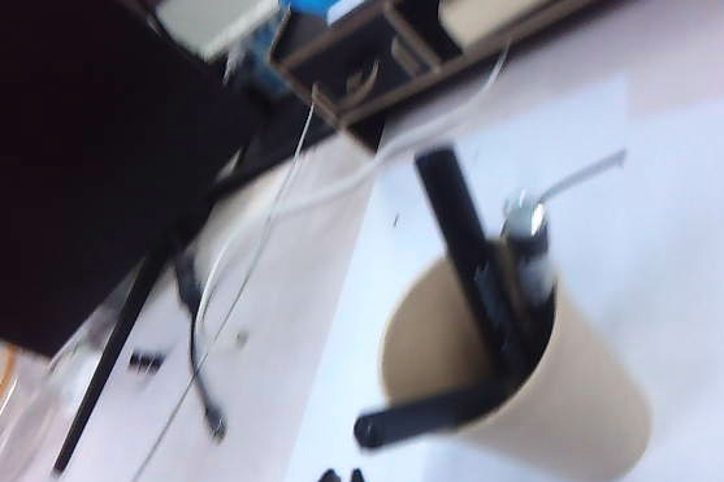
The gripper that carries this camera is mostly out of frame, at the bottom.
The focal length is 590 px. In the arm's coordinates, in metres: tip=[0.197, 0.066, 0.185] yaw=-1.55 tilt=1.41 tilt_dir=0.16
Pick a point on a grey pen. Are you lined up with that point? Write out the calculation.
Grey pen: pixel (532, 230)
Where the gripper would land if it went straight down: below the image
Error right in the image ≈ 0.025 m
Error up in the image ≈ 0.073 m
Image right, in the arm's axes = (cos(yaw), sin(yaw)) = (cos(-1.55), sin(-1.55)) = (0.021, -1.000)
Image up, in the arm's axes = (-sin(yaw), cos(yaw)) = (1.000, 0.021)
Move = error right × image right + error up × image up = 0.025 × (0.021, -1.000) + 0.073 × (1.000, 0.021) = (0.074, -0.023) m
New position = tip + move = (0.197, 0.066) + (0.074, -0.023) = (0.271, 0.043) m
Length of the move = √(0.074² + (-0.023)²) = 0.077 m
Lined up (within 0.02 m)? 0.077 ≥ 0.02, so no
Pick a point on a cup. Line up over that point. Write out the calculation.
Cup: pixel (551, 393)
Where the gripper would land if it went straight down: below the image
Error right in the image ≈ 0.001 m
Error up in the image ≈ 0.055 m
Image right, in the arm's axes = (cos(yaw), sin(yaw)) = (cos(-1.55), sin(-1.55)) = (0.021, -1.000)
Image up, in the arm's axes = (-sin(yaw), cos(yaw)) = (1.000, 0.021)
Move = error right × image right + error up × image up = 0.001 × (0.021, -1.000) + 0.055 × (1.000, 0.021) = (0.055, 0.000) m
New position = tip + move = (0.197, 0.066) + (0.055, 0.000) = (0.252, 0.066) m
Length of the move = √(0.055² + 0.000²) = 0.055 m
Lined up already (within 0.02 m)? 0.055 ≥ 0.02, so no
